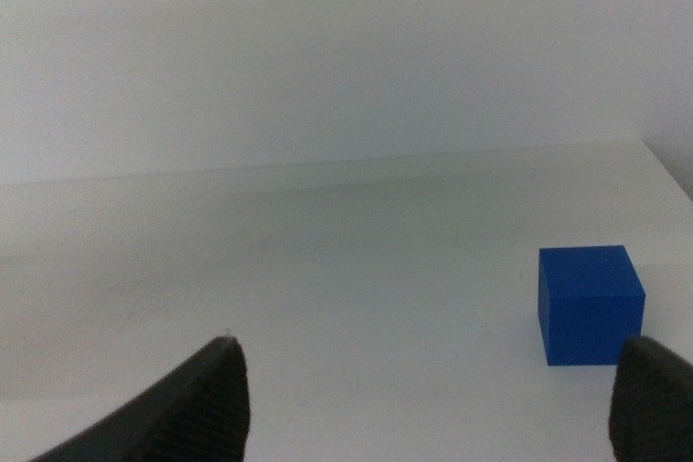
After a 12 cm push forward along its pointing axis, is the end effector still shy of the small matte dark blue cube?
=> yes
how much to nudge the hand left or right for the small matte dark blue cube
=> 10 cm right
